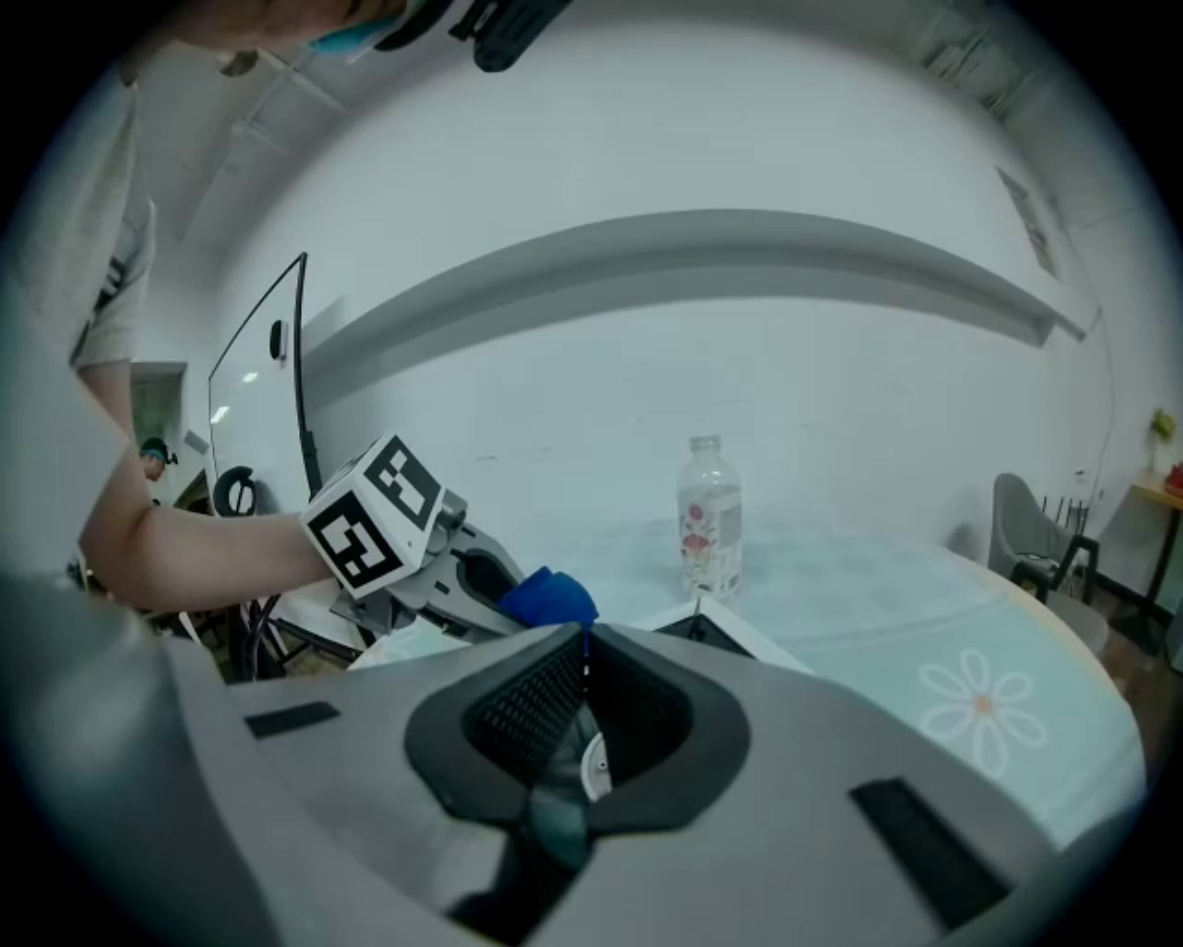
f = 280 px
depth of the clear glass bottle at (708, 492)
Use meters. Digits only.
0.322
